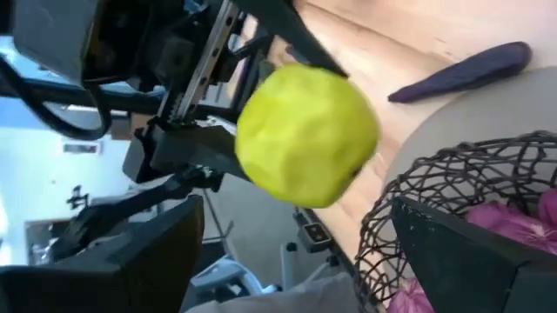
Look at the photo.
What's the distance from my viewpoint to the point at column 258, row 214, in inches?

88.4 inches.

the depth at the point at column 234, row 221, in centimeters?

257.6 centimeters.

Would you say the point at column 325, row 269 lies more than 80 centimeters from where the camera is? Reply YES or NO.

YES.

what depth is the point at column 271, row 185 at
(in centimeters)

14.0 centimeters.

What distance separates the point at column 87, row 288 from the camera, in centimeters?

4.8 centimeters.

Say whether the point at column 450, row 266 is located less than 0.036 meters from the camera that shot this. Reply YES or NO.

NO.

